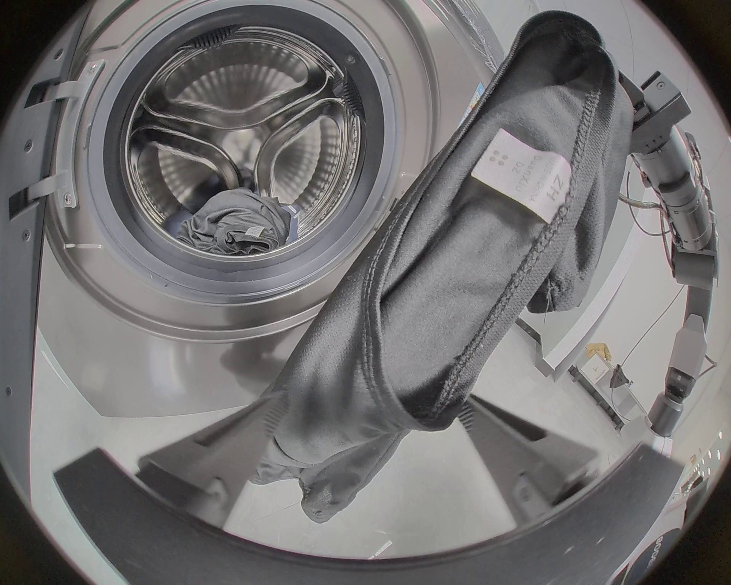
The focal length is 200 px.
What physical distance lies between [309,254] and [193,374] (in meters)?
0.26

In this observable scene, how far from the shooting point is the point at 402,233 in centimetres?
6.6

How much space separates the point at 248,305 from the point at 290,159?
354 mm

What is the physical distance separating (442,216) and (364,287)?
38mm

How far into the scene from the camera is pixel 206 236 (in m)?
0.26

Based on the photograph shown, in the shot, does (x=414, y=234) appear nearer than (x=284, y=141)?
Yes

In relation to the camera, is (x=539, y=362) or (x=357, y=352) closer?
(x=357, y=352)

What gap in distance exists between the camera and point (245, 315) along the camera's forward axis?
0.768 feet

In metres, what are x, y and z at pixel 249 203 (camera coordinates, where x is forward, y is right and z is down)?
(0.284, -0.193, -0.147)

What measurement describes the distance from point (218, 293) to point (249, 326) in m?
0.07

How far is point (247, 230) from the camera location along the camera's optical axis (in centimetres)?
26.6

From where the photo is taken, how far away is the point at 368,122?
191mm

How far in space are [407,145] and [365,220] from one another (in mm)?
115

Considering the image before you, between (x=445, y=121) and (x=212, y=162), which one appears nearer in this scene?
(x=445, y=121)

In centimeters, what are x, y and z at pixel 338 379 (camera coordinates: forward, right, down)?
(7.9, -1.1, 3.7)

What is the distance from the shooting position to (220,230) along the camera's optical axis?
10.24 inches

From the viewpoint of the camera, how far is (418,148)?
8.86 inches

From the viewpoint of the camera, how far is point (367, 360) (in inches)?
2.77

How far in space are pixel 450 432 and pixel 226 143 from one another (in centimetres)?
94.5

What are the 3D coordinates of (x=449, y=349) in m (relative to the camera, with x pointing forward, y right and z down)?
(0.076, 0.035, 0.024)

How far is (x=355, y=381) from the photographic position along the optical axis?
7.4 centimetres

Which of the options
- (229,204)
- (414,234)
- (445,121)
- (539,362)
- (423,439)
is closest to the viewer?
(414,234)

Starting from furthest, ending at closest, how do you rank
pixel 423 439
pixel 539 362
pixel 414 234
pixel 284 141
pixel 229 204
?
1. pixel 539 362
2. pixel 423 439
3. pixel 284 141
4. pixel 229 204
5. pixel 414 234
